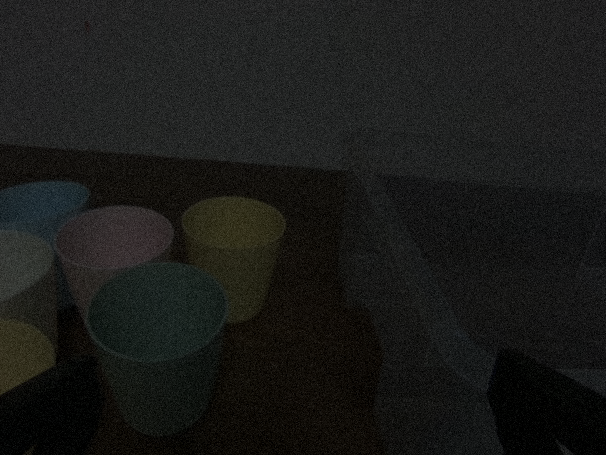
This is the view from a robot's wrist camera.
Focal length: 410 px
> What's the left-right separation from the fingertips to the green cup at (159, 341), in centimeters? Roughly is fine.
left 9 cm
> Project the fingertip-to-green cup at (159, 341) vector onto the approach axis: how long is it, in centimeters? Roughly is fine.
~14 cm
